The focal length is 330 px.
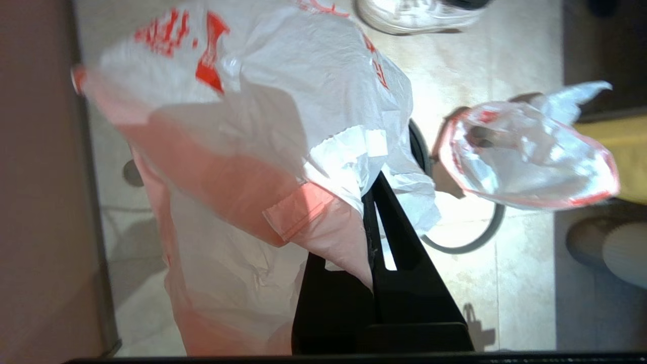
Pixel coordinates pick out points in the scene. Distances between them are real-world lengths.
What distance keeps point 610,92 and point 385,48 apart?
2.176ft

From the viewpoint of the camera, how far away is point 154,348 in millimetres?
717

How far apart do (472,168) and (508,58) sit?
333mm

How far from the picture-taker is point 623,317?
3.038 feet

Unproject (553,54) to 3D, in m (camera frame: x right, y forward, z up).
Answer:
(0.602, 0.849, 0.343)

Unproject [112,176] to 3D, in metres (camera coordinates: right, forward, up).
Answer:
(-0.433, 0.675, 0.020)

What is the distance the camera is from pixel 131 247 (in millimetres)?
694

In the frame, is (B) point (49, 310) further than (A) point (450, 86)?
No

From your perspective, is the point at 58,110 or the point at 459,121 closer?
the point at 58,110

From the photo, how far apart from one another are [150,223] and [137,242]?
49 millimetres

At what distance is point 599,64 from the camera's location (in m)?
0.88

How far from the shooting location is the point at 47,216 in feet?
1.68

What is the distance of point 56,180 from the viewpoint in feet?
1.77

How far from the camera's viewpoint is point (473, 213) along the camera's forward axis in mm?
824

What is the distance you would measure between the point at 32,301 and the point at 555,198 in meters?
0.82

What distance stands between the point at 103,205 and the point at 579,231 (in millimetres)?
1143

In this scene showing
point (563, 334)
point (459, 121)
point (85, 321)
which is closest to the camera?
point (85, 321)

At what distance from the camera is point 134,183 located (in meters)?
0.68

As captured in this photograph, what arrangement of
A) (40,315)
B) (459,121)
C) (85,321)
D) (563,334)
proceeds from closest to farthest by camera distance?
(40,315), (85,321), (459,121), (563,334)

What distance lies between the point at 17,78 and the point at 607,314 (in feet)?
4.64

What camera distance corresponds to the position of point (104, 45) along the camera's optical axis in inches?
25.71

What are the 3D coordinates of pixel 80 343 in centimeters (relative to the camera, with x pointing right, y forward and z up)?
(-43.5, 58.6, -28.3)

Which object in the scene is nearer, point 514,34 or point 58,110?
point 58,110
